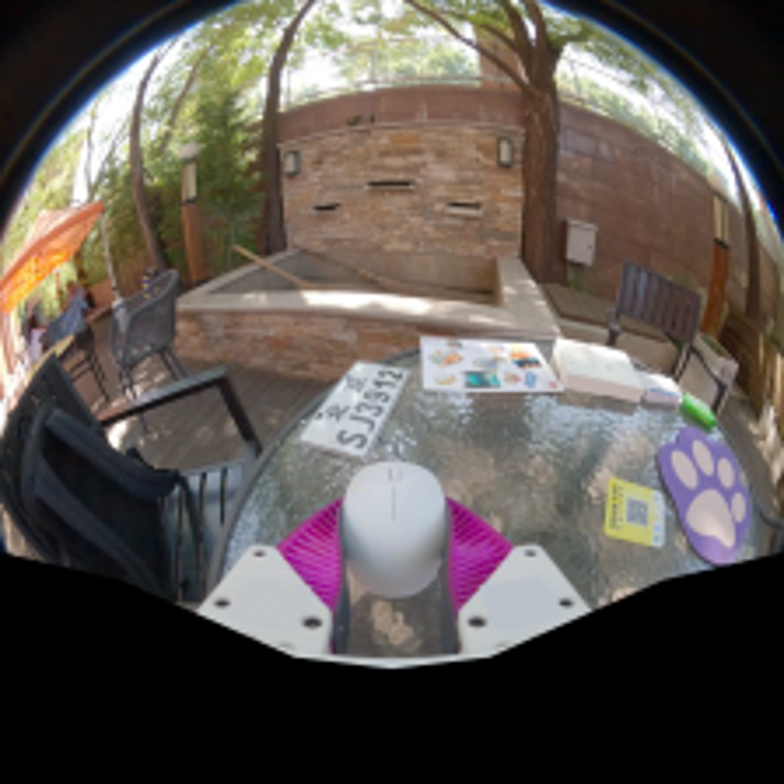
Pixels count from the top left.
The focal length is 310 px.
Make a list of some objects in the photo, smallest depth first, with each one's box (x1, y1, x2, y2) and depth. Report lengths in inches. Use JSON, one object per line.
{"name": "colorful printed paper", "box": [301, 364, 410, 458], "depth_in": 14.4}
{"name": "colorful printed paper", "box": [420, 336, 564, 392], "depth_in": 18.0}
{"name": "wall lamp", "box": [497, 136, 514, 168], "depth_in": 76.9}
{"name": "white electrical box", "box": [567, 220, 598, 266], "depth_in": 92.3}
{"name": "wall lamp", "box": [284, 150, 301, 175], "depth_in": 99.4}

